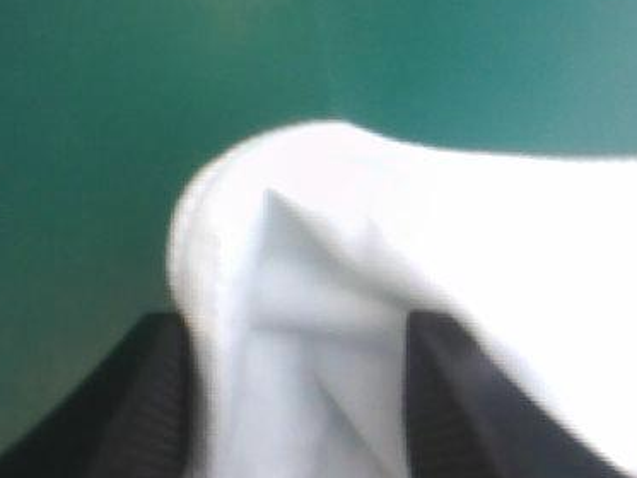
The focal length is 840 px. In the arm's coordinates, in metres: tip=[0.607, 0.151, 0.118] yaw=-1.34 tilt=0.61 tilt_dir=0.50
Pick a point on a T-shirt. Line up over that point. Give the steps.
T-shirt: pixel (574, 292)
Where the gripper would land: (316, 368)
Offset right in the picture ≈ 0.039 m
Offset up in the picture ≈ 0.010 m
Picture right, in the arm's axes = (cos(yaw), sin(yaw)) = (cos(-1.34), sin(-1.34)) = (0.229, -0.973)
Picture up, in the arm's axes = (-sin(yaw), cos(yaw)) = (0.973, 0.229)
Move = offset right · picture right + offset up · picture up = 0.039 · (0.229, -0.973) + 0.010 · (0.973, 0.229) = (0.019, -0.036) m
Target = tip + move = (0.607, 0.151) + (0.019, -0.036) = (0.626, 0.115) m
Length of the move = √(0.019² + (-0.036)²) = 0.041 m
Lined up before moving (within 0.02 m)? 0.041 ≥ 0.02, so no
